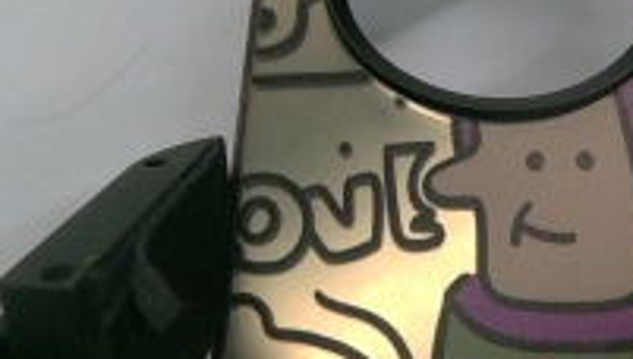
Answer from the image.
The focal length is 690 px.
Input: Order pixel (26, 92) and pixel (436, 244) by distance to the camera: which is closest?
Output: pixel (436, 244)
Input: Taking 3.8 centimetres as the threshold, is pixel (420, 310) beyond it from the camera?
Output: yep
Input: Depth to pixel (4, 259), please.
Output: roughly 12.5 centimetres
